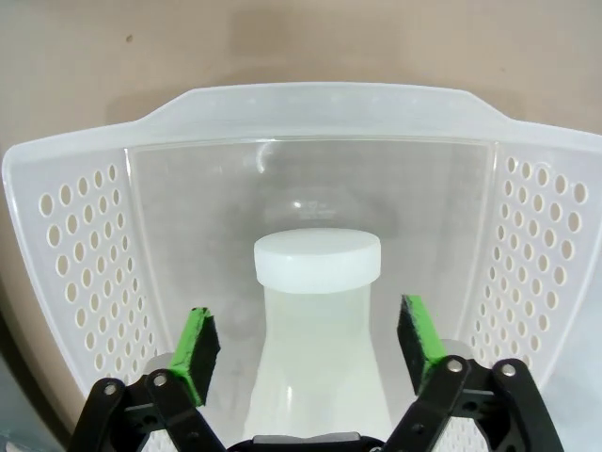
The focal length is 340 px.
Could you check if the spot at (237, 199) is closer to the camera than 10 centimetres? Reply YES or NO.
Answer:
NO
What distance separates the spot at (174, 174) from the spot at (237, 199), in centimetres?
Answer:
I'd say 3 centimetres.
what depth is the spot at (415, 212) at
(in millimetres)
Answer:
About 168 millimetres.
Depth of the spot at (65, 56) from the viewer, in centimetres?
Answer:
About 13 centimetres from the camera.
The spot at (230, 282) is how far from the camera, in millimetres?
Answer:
Roughly 179 millimetres.
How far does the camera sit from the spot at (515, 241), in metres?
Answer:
The spot at (515, 241) sits about 0.15 metres away.
